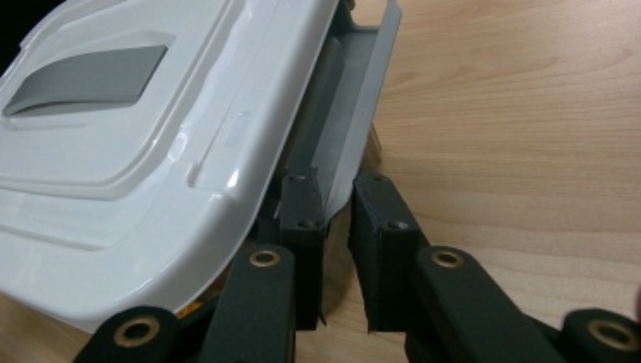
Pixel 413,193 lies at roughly 21.8 cm from the camera.
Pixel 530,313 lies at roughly 16.4 cm from the camera.
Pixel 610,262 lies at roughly 16.2 cm from the camera.
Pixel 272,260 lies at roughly 7.4 cm from the camera.
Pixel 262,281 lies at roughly 6.5 cm from the camera.
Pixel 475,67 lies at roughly 24.9 cm from the camera.
